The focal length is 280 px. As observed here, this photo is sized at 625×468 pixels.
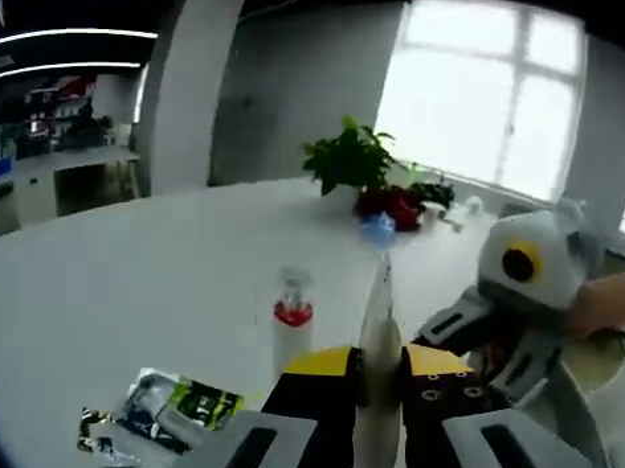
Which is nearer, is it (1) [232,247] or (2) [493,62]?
(1) [232,247]

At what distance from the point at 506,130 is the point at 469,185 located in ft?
1.862

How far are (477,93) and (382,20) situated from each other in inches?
45.57

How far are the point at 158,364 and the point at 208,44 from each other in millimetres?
2803

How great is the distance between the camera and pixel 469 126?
1872 mm

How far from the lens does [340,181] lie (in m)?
0.982

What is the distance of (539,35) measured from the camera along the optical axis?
1247mm

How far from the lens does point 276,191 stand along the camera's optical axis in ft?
4.349

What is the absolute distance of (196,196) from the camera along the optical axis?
42.76 inches

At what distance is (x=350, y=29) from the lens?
86.55 inches

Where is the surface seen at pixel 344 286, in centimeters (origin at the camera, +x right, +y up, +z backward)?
(7.0, -11.5, -60.8)

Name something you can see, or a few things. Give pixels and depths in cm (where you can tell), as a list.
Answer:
- spray bottle [293, 332]: 29.4 cm
- bench [117, 286]

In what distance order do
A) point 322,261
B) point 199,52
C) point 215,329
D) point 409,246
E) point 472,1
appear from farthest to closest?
point 199,52
point 472,1
point 409,246
point 322,261
point 215,329

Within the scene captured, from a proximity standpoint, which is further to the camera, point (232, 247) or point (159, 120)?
point (159, 120)

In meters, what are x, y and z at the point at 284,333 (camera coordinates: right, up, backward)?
(-0.035, -0.110, -0.298)

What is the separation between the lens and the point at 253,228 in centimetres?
85.3

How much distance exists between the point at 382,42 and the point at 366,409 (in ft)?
9.004

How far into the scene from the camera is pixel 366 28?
2.112 m
